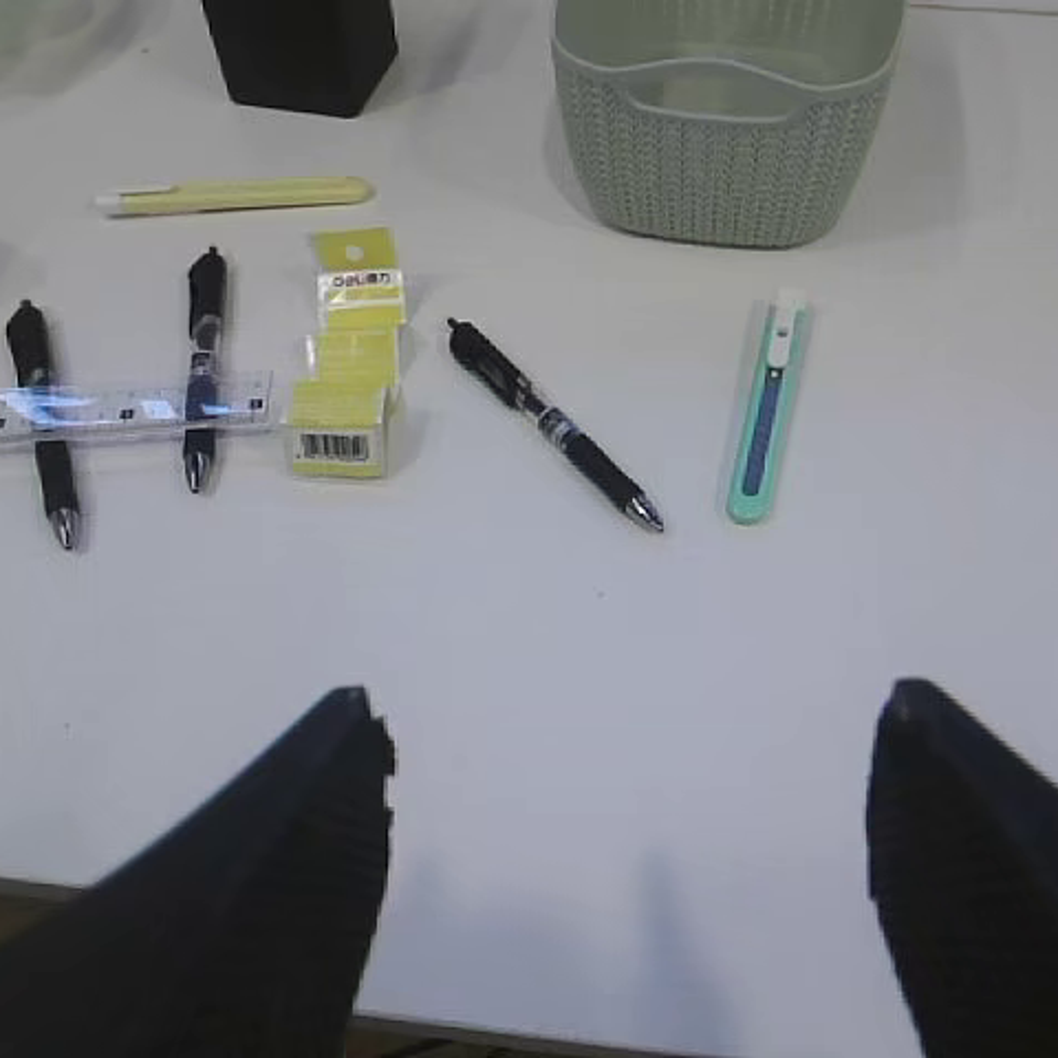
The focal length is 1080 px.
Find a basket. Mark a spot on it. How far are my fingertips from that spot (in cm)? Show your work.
Where the fingertips would meet: pixel (621, 714), depth: about 12.1 cm
Basket: pixel (728, 113), depth: about 45.2 cm
Forward = object depth - fingertip depth = 45.2 - 12.1 = 33.1 cm
Right of the fingertips: about 4.1 cm
Down from the fingertips: about -18.1 cm
Total distance = sqrt(forward^2 + right^2 + down^2) = sqrt(33.1^2 + 4.1^2 + (-18.1)^2) = 37.9 cm
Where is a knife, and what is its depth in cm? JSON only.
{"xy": [761, 406], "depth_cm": 44.4}
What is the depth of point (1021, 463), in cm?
43.3
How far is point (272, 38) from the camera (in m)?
0.56
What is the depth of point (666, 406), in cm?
45.4
